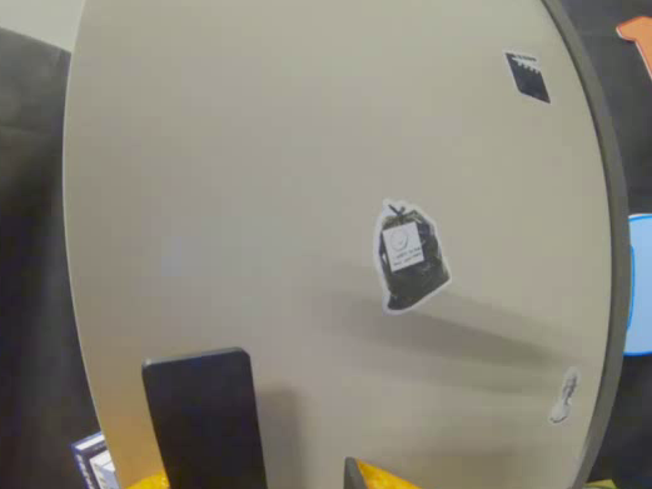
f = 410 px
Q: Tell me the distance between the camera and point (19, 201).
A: Around 72.6 centimetres.
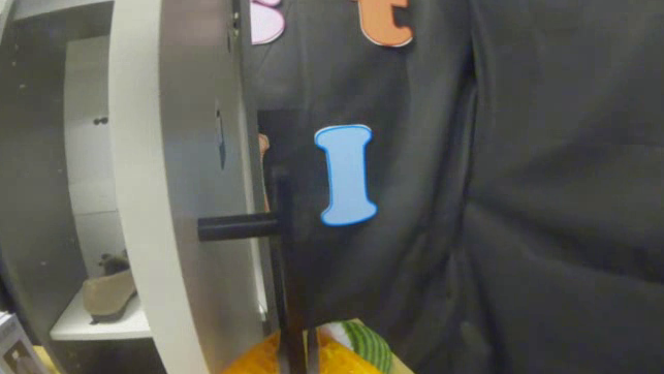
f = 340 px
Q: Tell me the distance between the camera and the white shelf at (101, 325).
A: Around 38.4 centimetres.
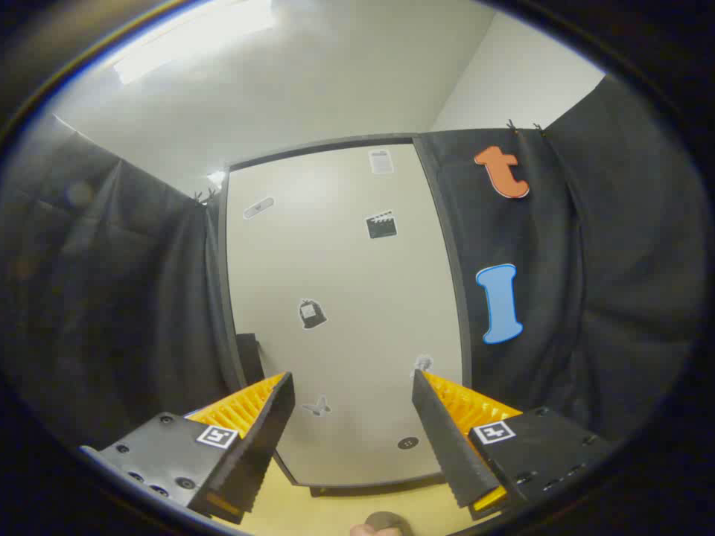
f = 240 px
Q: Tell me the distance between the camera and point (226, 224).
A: Around 39.2 centimetres.
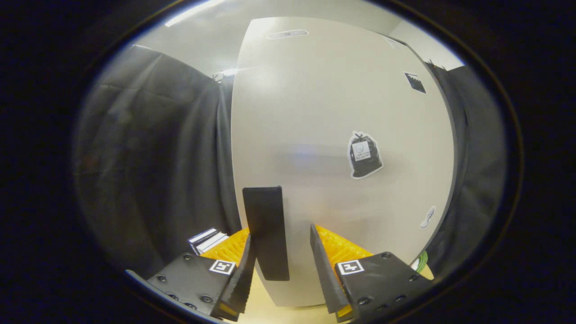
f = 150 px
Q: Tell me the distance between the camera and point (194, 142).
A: Around 66.7 centimetres.
